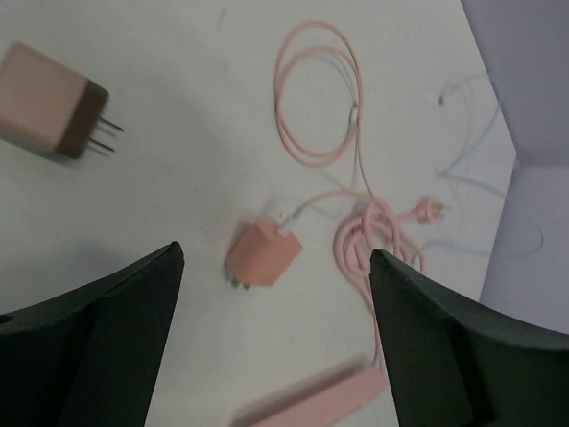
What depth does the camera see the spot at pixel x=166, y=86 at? Roughly 24.3 centimeters.
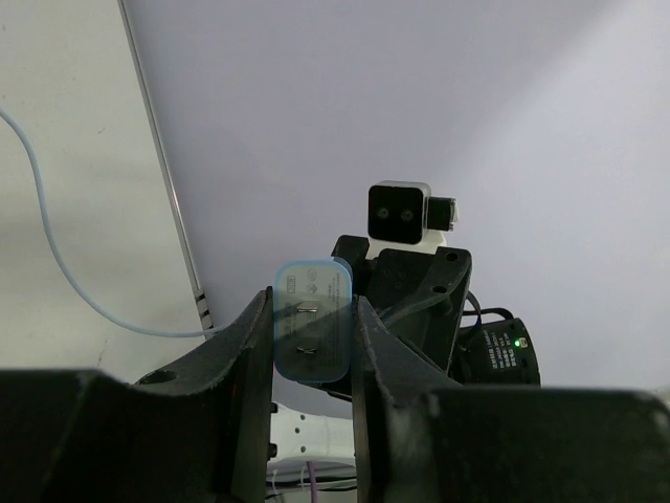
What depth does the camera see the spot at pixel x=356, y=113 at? Roughly 67.4 centimeters.
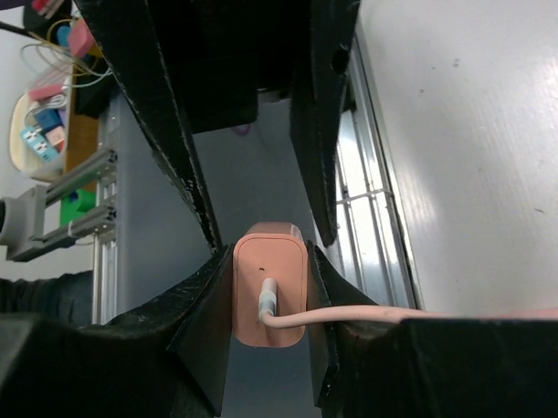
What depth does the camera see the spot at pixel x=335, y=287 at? Roughly 9.6 centimeters.
